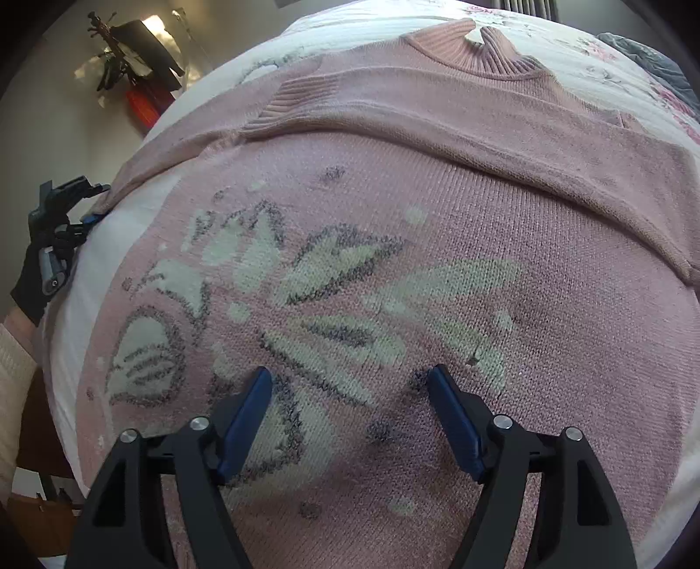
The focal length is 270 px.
the surface at (379, 349) camera range:
12 centimetres
the surface at (239, 440) camera distance:
7 centimetres
camera range to the surface at (208, 371):
12 centimetres
the surface at (306, 119) depth from viewpoint:
16 centimetres
